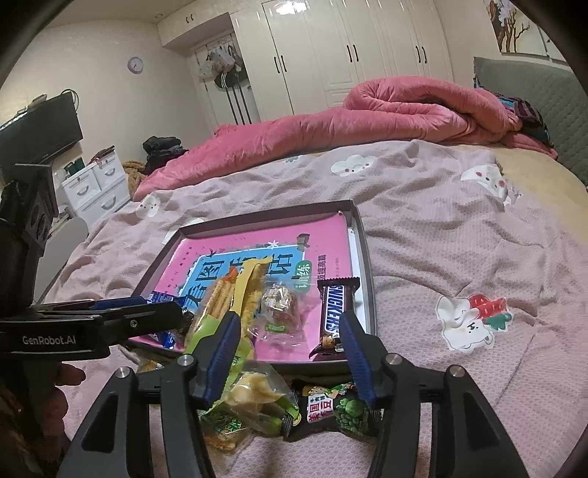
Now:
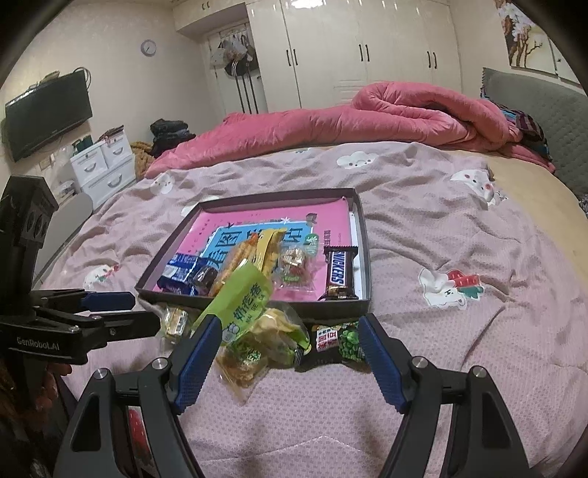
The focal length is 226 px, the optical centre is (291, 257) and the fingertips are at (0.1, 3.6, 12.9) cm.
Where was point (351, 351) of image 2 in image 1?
[351, 423]
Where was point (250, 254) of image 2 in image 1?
[228, 295]
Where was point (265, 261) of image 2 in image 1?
[245, 304]
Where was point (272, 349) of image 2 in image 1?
[254, 420]
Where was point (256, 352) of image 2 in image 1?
[236, 421]
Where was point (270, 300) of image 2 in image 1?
[247, 361]
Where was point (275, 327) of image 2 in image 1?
[252, 401]
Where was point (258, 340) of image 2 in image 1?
[235, 411]
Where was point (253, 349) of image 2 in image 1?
[232, 418]
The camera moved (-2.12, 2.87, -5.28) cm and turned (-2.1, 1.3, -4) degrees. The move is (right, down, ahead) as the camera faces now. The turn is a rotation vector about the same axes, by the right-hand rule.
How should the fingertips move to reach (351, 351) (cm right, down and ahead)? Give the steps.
Match in image 1: (351, 423)
Lens distortion: too large to triangulate
Estimated depth: about 17.3 cm
Right of the camera: about 5.0 cm
Down from the camera: about 7.9 cm
From the fingertips = (right, down, depth) - fingertips = (5.0, 7.9, 17.3) - (0.1, 3.6, 12.9) = (4.9, 4.3, 4.4) cm
If I closed now, would that point be between the fingertips? no
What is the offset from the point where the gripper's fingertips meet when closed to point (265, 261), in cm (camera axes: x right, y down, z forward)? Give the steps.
Match in image 1: (245, 304)
Lens distortion: small
With the camera's turn undone = (245, 304) rotated by (2.1, -1.3, 4) degrees = (237, 292)
Shift in y = 292 - 261 = 31 px
Pixels from centre = 292 - 257 = 35 px
Depth = (focal length * move down - pixels from centre * move ahead) / shift = (226 * 2.87 - 35 * (-5.28)) / 31 = (648.62 - (-184.8)) / 31 = 833.42 / 31 = 26.9 cm
Right of the camera: about -3.0 cm
Down from the camera: about 0.6 cm
From the fingertips = (right, down, depth) - fingertips = (-3.0, 0.6, 26.9) - (0.1, 3.6, 12.9) = (-3.1, -3.0, 14.0) cm
If I closed now, would that point be between the fingertips? no
